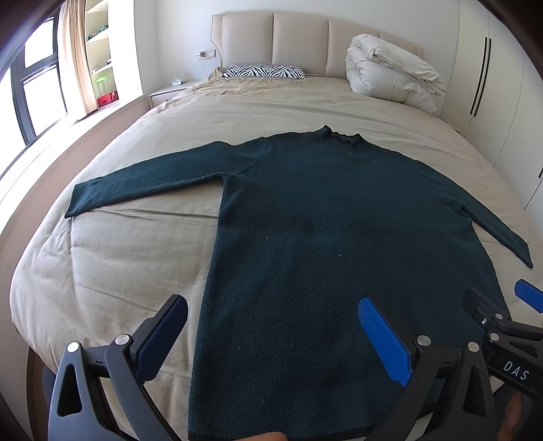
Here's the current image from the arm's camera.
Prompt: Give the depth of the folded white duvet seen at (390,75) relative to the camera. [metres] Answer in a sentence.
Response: The camera's distance to the folded white duvet seen at (390,75) comes out to 0.798 metres.

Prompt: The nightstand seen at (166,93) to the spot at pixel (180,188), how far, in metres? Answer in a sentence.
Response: The straight-line distance between the nightstand seen at (166,93) and the spot at pixel (180,188) is 1.689 metres.

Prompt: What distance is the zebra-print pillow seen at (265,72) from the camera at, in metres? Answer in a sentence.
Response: The scene depth at the zebra-print pillow seen at (265,72) is 1.144 metres.

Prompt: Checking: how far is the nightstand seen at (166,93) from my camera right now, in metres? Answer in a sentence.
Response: The range from the camera to the nightstand seen at (166,93) is 1.317 metres.

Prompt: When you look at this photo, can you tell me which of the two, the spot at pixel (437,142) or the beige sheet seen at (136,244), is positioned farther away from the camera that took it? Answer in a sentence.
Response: Of the spot at pixel (437,142) and the beige sheet seen at (136,244), the more remote from the camera is the spot at pixel (437,142).

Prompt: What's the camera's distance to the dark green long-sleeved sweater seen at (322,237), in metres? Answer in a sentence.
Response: From where the picture was taken, the dark green long-sleeved sweater seen at (322,237) is about 0.250 metres away.

